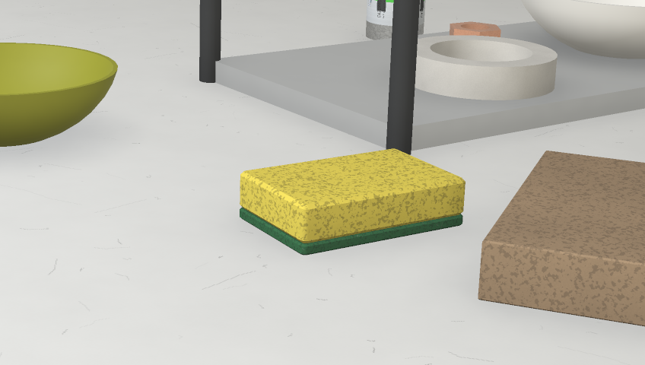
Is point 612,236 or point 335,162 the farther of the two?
point 335,162

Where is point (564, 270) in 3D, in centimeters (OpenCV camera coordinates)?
(11.2, 4.0, 61.3)

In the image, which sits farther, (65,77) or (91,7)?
(91,7)

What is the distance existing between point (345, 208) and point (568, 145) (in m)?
0.26

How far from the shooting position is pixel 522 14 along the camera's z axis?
1369 millimetres

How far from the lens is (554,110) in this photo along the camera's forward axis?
0.94 m

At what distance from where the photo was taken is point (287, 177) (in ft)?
2.35

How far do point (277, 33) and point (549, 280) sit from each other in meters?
0.66

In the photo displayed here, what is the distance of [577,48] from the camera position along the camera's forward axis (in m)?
1.10

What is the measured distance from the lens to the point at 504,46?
1017 millimetres

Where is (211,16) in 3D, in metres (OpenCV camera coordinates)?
(-0.084, -0.127, 1.017)

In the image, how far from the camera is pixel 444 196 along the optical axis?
0.72 meters

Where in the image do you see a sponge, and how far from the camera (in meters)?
[351, 200], 0.686 meters

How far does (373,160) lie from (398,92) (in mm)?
105

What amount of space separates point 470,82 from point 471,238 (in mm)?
247

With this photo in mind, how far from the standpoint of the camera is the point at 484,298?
630 millimetres

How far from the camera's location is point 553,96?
3.144 feet

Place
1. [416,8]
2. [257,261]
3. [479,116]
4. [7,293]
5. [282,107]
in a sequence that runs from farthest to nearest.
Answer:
[282,107] > [479,116] > [416,8] > [257,261] > [7,293]
